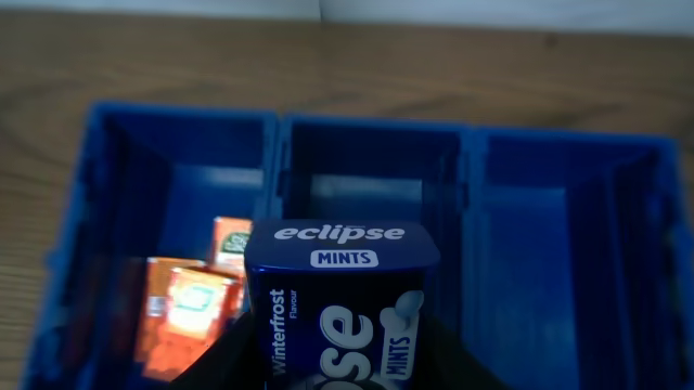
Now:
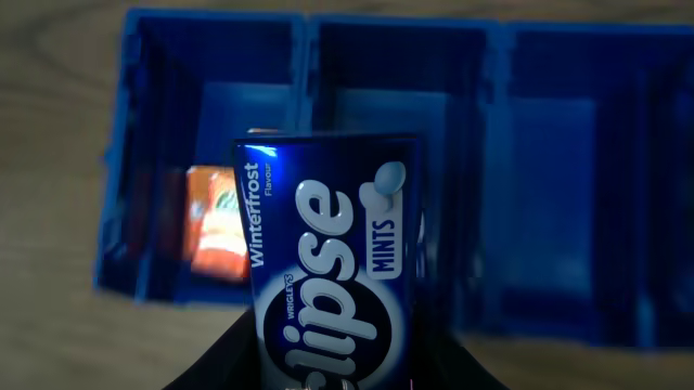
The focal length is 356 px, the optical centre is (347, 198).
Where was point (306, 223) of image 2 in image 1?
moved
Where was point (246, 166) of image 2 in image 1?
moved
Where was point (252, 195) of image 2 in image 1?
moved
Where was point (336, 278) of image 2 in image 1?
moved
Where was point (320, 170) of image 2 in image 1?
moved
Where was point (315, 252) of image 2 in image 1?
moved
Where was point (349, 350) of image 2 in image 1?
moved
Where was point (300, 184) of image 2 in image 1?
moved
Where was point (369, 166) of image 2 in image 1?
moved
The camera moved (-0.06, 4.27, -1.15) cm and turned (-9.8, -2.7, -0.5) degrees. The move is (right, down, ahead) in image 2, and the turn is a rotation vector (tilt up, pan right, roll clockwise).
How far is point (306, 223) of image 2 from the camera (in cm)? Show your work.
Match in image 1: it moved, so can't triangulate
Depth by eye ≈ 6.5 cm
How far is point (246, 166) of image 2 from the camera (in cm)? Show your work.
Match in image 1: it moved, so can't triangulate
Depth by eye ≈ 6.6 cm
